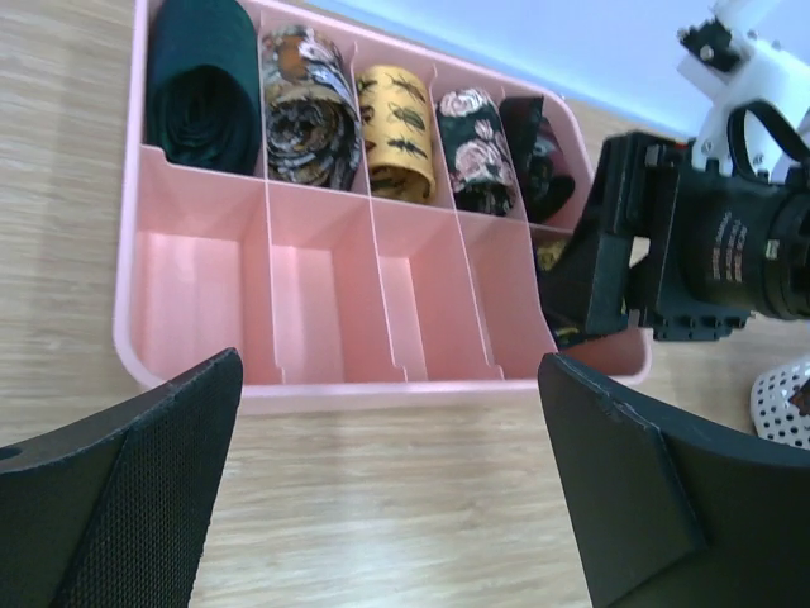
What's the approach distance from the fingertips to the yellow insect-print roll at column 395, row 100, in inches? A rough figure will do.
9 in
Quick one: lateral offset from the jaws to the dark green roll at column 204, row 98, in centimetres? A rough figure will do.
11 cm to the left
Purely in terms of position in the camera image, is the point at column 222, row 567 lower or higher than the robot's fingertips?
lower
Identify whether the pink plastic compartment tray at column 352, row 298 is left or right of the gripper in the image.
left
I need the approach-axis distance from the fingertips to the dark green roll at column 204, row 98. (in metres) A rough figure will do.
0.19 m
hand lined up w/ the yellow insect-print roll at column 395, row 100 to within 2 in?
yes
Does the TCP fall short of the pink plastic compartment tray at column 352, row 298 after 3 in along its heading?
yes
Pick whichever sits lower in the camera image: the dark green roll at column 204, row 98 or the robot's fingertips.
the robot's fingertips
